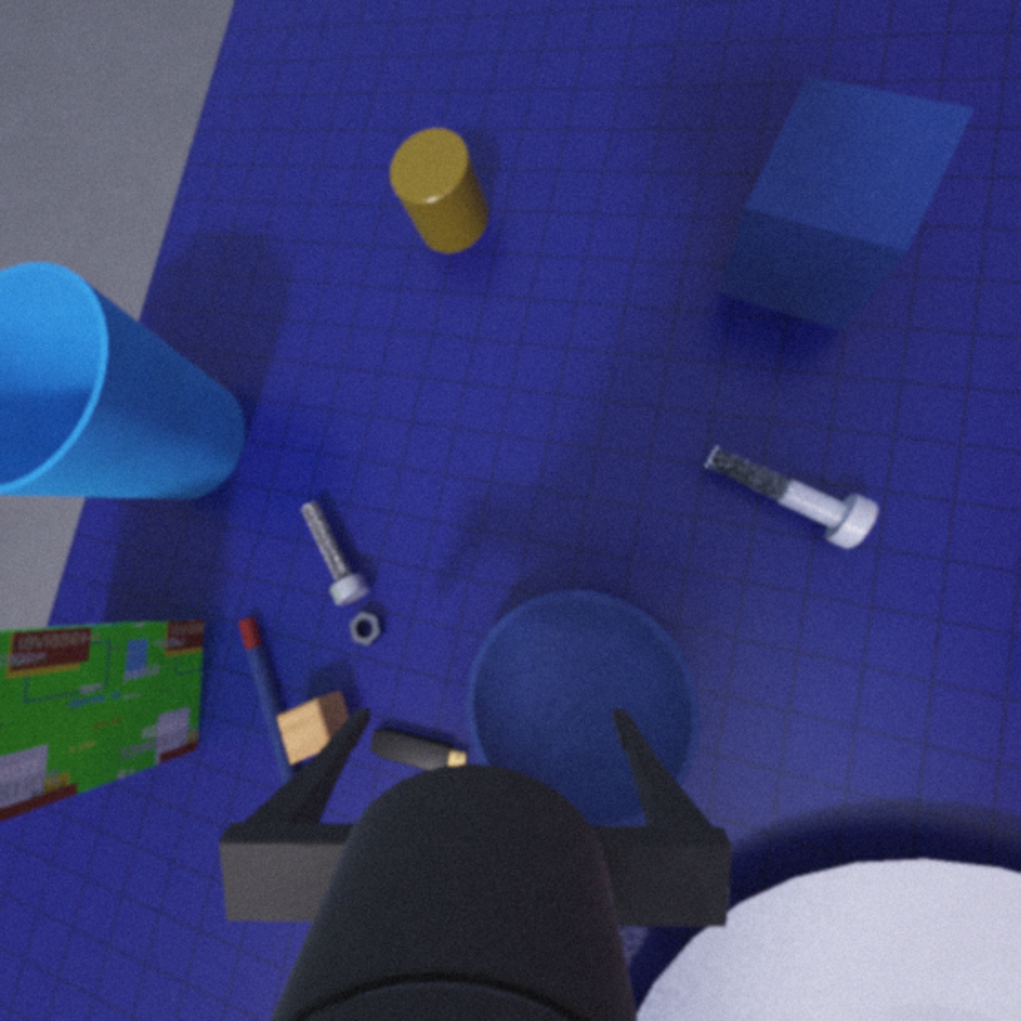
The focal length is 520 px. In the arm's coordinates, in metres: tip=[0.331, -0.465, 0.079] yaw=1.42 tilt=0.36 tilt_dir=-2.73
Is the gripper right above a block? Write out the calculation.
Block: at (312, 724)
Where the gripper would land: (514, 693)
Offset right in the picture ≈ -0.081 m
Offset up in the picture ≈ -0.013 m
Picture right, in the arm's axes = (cos(yaw), sin(yaw)) = (cos(1.42), sin(1.42)) = (0.150, 0.989)
Picture up, in the arm's axes = (-sin(yaw), cos(yaw)) = (-0.989, 0.150)
Move = offset right × picture right + offset up × picture up = -0.081 × (0.150, 0.989) + (-0.013) × (-0.989, 0.150) = (0.001, -0.082) m
New position = tip + move = (0.331, -0.465) + (0.001, -0.082) = (0.332, -0.547) m
Distance to move = √(0.001² + (-0.082)²) = 0.082 m
Lined up (within 0.02 m)? 0.082 ≥ 0.02, so no
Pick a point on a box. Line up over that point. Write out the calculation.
Box: at (93, 706)
Where the gripper would land: (514, 693)
Offset right in the picture ≈ -0.154 m
Offset up in the picture ≈ -0.002 m
Picture right, in the arm's axes = (cos(yaw), sin(yaw)) = (cos(1.42), sin(1.42)) = (0.150, 0.989)
Picture up, in the arm's axes = (-sin(yaw), cos(yaw)) = (-0.989, 0.150)
Move = offset right × picture right + offset up × picture up = -0.154 × (0.150, 0.989) + (-0.002) × (-0.989, 0.150) = (-0.021, -0.153) m
New position = tip + move = (0.331, -0.465) + (-0.021, -0.153) = (0.310, -0.618) m
Distance to move = √((-0.021)² + (-0.153)²) = 0.154 m
Lined up before moving (within 0.02 m)? 0.154 ≥ 0.02, so no
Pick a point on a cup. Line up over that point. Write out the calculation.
Cup: at (132, 407)
Where the gripper would land: (514, 693)
Offset right in the picture ≈ -0.132 m
Offset up in the picture ≈ 0.109 m
Picture right, in the arm's axes = (cos(yaw), sin(yaw)) = (cos(1.42), sin(1.42)) = (0.150, 0.989)
Picture up, in the arm's axes = (-sin(yaw), cos(yaw)) = (-0.989, 0.150)
Move = offset right × picture right + offset up × picture up = -0.132 × (0.150, 0.989) + 0.109 × (-0.989, 0.150) = (-0.128, -0.114) m
New position = tip + move = (0.331, -0.465) + (-0.128, -0.114) = (0.203, -0.579) m
Distance to move = √((-0.128)² + (-0.114)²) = 0.171 m
Lined up before moving (within 0.02 m)? 0.171 ≥ 0.02, so no
